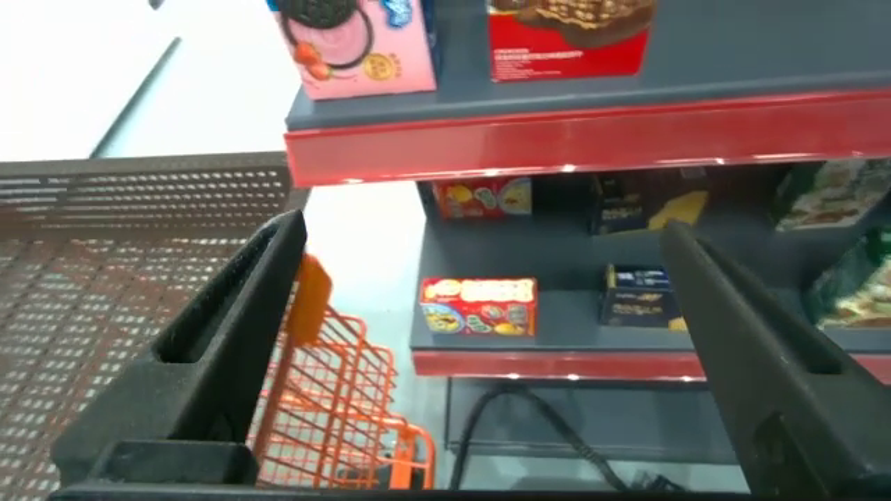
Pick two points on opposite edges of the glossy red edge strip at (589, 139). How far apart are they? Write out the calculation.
Actual span ≈ 4.1 cm
Edge pixels: (587, 108), (591, 171)
Span in pixels = √((591 − 587)² + (171 − 108)²) = 63 px
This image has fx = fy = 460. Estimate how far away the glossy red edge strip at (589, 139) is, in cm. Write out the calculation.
Depth = focal length × actual span / span in pixels = 460 × 4.1 / 63 = 29.9 cm
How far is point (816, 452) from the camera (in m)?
0.068
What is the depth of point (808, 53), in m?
0.292
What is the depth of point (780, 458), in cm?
7.7
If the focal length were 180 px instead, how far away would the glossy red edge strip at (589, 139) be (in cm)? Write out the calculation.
Depth = focal length × actual span / span in pixels = 180 × 4.1 / 63 = 11.7 cm
